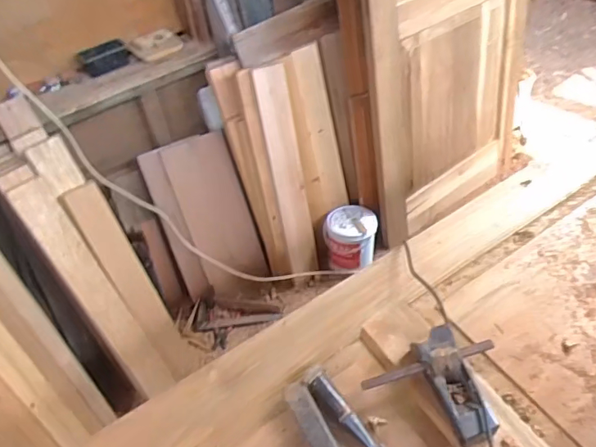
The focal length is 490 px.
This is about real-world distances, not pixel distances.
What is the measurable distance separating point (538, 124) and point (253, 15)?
155.4 centimetres

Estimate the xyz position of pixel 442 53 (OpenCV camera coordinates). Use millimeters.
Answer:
(488, -573, 1638)

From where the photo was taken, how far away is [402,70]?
1.556 meters

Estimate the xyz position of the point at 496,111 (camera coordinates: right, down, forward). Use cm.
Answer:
(80.4, -45.3, 196.7)

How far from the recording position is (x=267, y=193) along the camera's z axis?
5.405 feet

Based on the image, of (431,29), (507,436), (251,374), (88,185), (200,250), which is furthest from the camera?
(200,250)

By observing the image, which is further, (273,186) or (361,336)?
(273,186)

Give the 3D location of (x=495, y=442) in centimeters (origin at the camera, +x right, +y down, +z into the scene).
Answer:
(30.5, 33.8, 75.3)

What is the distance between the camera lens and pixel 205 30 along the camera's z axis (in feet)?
5.320

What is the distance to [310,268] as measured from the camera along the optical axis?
178.0cm

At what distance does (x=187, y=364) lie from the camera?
61.99 inches

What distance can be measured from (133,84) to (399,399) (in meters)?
1.282

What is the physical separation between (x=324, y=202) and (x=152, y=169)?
24.21 inches

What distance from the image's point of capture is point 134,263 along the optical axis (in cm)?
145.5

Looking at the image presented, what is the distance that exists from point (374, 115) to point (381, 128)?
0.182 ft

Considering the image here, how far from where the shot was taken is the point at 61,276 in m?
1.316

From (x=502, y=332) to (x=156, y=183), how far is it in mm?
1230

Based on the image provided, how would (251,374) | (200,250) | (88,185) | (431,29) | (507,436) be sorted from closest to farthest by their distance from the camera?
(507,436) < (251,374) < (88,185) < (431,29) < (200,250)

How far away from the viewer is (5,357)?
1.203 meters

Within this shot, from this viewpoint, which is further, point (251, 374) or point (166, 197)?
point (166, 197)

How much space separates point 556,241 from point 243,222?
1064mm

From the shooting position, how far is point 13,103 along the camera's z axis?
1.411 m

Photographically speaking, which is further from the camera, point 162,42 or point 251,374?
point 162,42
